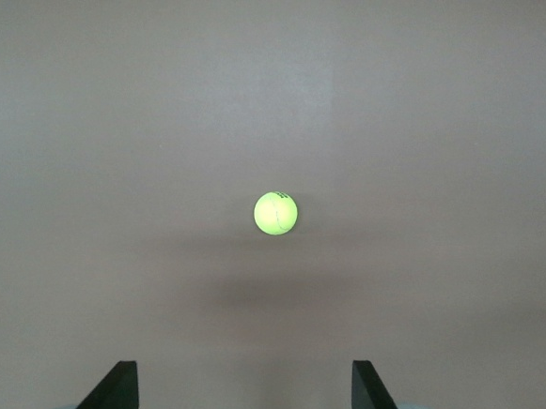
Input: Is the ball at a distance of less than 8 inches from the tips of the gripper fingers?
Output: No.
